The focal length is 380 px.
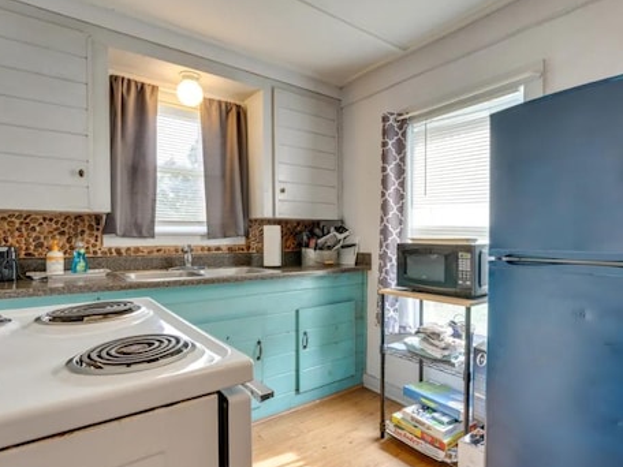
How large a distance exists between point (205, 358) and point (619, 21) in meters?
2.12

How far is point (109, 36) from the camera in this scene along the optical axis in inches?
87.2

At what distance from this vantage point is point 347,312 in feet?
9.06

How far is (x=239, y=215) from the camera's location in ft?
9.55

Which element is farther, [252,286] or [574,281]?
[252,286]

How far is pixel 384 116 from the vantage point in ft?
8.58

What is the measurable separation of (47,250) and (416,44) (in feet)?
8.48

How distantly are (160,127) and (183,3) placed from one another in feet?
2.82

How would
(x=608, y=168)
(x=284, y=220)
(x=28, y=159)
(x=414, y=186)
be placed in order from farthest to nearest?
(x=284, y=220)
(x=414, y=186)
(x=28, y=159)
(x=608, y=168)

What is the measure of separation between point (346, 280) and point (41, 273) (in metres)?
1.85

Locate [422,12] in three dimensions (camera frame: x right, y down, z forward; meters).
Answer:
(0.63, -1.23, 2.15)

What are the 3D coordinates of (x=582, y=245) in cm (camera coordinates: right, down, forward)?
(80, 4, 107)

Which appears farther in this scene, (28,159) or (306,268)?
(306,268)

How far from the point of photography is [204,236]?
2.85 metres

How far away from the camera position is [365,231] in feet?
9.53

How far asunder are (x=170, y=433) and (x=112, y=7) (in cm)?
235

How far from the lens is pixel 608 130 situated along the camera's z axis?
103cm

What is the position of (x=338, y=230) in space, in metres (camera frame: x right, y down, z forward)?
(0.22, -0.02, 3.05)

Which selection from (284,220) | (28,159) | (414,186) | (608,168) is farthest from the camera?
(284,220)

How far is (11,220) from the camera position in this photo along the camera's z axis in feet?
7.17

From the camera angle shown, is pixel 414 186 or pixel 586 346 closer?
pixel 586 346

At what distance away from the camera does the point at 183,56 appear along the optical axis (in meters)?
2.45

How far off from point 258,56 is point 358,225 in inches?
54.8
